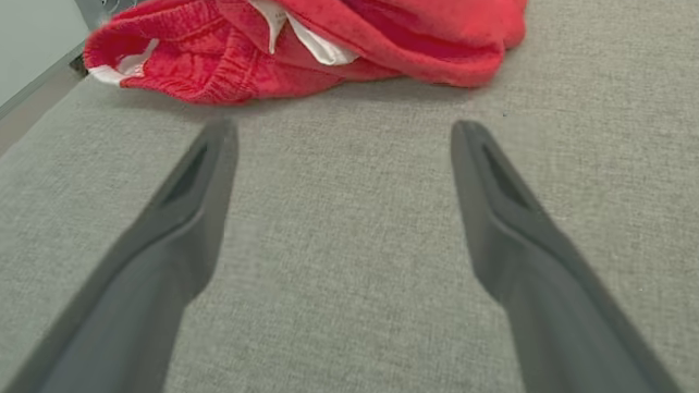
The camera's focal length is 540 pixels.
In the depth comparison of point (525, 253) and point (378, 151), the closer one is point (525, 253).
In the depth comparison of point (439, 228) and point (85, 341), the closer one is point (85, 341).
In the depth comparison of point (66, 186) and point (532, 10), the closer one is point (66, 186).
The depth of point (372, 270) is 21.0 centimeters.
